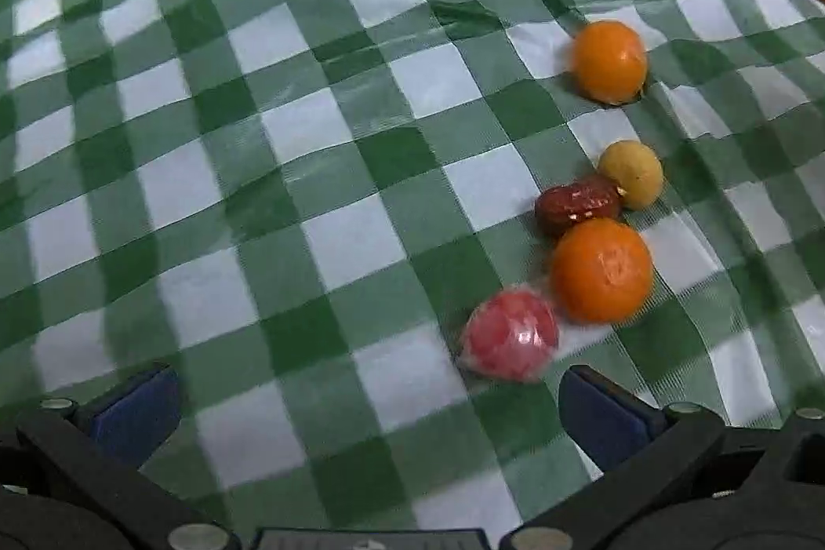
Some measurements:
Estimate the distance between the camera and the green-checked cloth. I need it in inches.

9.6

Estimate the distance between the camera and the dark red date. I need it in inches.

8.1

Estimate the distance between the camera and the yellow fruit. I need it in inches.

8.2

Estimate the distance between the camera and the smaller orange. I need it in inches.

9.1

Estimate the distance between the camera and the pink wrapped ball. I need it in inches.

7.1

Teleop here, how wide is the pink wrapped ball so I can set the jaws (inches)?

1.2

